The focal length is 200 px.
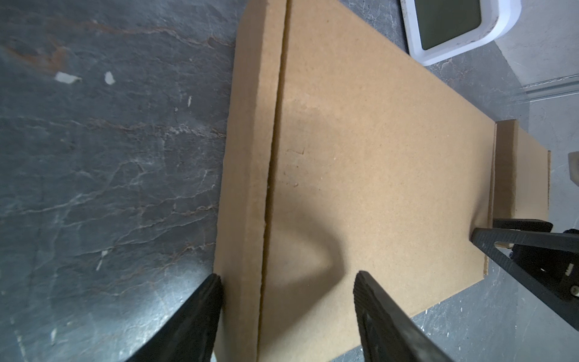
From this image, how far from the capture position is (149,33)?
101mm

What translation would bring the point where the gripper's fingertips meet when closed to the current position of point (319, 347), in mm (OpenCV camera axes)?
(15, 28, 3)

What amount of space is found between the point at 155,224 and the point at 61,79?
0.07 meters

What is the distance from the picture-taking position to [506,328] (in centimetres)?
46.1

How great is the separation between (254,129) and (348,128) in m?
0.05

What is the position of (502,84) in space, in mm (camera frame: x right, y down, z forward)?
(427, -162, 405)

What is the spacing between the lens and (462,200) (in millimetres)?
182

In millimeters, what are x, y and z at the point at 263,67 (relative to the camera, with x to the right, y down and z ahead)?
(-10, -37, 78)

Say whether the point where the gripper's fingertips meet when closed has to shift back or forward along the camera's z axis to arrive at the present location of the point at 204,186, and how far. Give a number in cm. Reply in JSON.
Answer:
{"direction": "forward", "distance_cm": 2.2}

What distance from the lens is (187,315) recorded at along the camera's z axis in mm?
72

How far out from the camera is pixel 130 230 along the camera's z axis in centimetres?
9.8

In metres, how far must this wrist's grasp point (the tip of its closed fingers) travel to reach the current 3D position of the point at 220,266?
0.03

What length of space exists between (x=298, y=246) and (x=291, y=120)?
0.05 metres

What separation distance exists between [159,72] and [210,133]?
0.120 ft

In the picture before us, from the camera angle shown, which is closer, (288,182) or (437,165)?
(288,182)

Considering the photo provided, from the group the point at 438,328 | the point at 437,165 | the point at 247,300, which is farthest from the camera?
the point at 438,328

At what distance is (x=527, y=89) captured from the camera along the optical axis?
548 mm

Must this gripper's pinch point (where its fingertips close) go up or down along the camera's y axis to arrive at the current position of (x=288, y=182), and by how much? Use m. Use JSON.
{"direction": "up", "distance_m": 0.047}

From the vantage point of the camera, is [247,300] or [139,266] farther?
[139,266]

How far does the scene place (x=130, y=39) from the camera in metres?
0.10

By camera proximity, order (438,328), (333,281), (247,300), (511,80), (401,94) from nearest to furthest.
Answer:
(247,300) → (333,281) → (401,94) → (438,328) → (511,80)

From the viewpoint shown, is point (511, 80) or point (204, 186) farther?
point (511, 80)

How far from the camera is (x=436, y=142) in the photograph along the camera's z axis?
0.15 metres

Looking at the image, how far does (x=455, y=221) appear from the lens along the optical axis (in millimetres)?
174

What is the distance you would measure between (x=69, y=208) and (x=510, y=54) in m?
0.73

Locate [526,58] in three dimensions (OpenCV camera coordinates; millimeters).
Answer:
(539, -238, 458)
